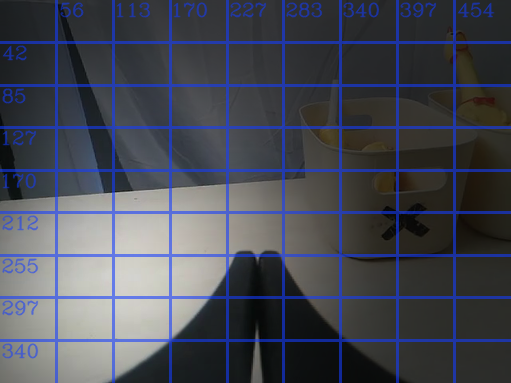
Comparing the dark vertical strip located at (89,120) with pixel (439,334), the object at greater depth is the dark vertical strip located at (89,120).
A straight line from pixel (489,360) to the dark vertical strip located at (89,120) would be 0.969 m long.
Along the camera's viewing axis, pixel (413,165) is 0.418 m out.
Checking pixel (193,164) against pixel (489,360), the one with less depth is pixel (489,360).
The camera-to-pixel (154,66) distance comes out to 0.816 m.
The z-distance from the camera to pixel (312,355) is 0.066 m.
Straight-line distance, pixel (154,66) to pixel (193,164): 0.243 m.
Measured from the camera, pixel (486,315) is 0.392 m away.
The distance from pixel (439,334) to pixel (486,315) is 0.060 m.
